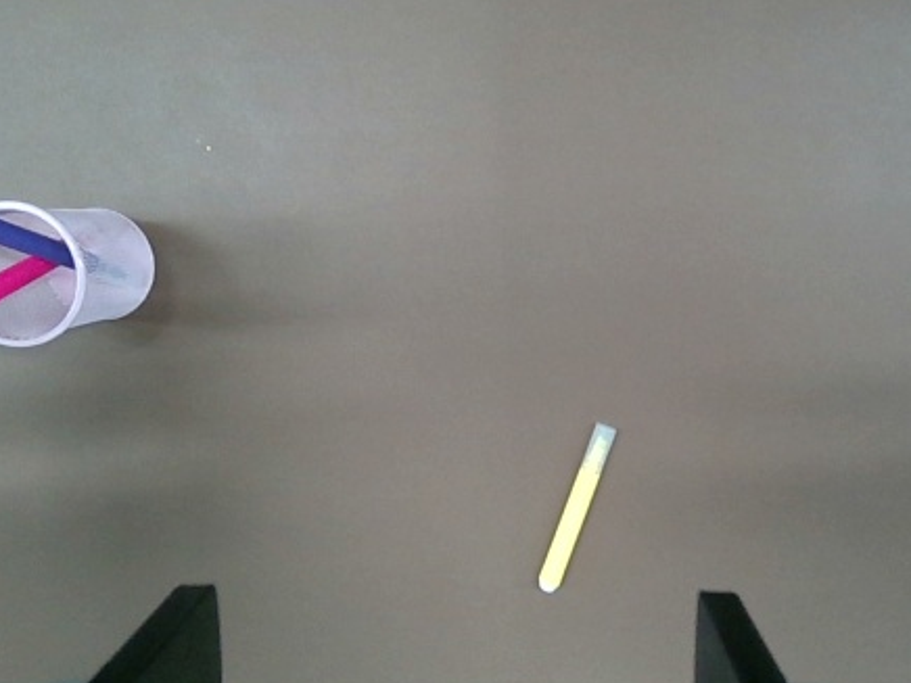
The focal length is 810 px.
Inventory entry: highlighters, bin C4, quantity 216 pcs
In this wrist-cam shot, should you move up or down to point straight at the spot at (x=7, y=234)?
up
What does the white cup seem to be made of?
It seems to be made of mesh, perhaps metal.
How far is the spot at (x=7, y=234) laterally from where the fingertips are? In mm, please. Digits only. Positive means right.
-289
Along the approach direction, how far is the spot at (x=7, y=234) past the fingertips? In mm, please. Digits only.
323
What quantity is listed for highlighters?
216 pcs
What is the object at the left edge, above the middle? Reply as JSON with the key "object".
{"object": "cup"}
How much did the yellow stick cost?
Can't tell from the photo.
